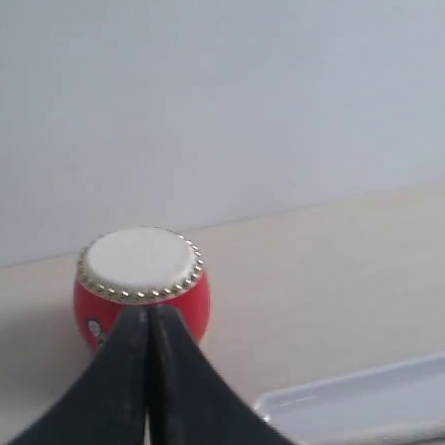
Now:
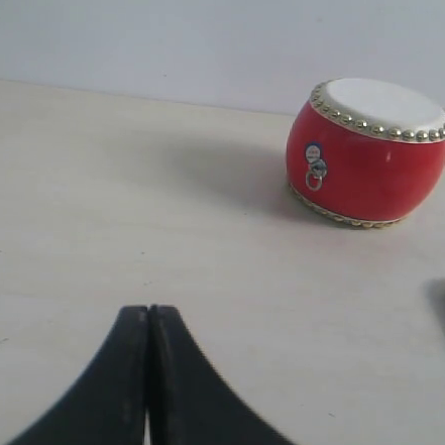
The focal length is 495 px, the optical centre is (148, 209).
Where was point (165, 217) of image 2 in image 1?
out of view
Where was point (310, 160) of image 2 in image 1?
[94, 334]
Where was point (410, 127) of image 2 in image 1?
[163, 284]
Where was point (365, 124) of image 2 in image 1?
[126, 294]
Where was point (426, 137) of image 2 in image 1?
[180, 288]
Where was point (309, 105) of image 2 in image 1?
[77, 281]
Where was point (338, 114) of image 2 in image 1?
[102, 288]
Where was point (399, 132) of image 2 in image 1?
[156, 293]
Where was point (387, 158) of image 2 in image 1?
hidden
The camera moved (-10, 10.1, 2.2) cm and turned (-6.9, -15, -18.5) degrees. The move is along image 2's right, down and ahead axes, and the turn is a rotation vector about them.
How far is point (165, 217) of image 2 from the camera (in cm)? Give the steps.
In image 1: out of view, so can't triangulate
Depth by eye ≈ 44.8 cm
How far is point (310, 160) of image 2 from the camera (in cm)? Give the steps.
In image 1: (94, 334)
Lens distortion: small
Without the rotation = (94, 334) rotated by (6.9, 15, 18.5) degrees = (195, 270)
Shift in x = 195 − 310 = -115 px
Pixels from centre = 195 − 148 = 47 px
Depth = (focal length × move right − pixels from centre × move ahead) / shift = (495 × (-10) − 47 × 2.2) / (-115) = (-4950 − 103.4) / (-115) = -5053.4 / (-115) = 43.9 cm
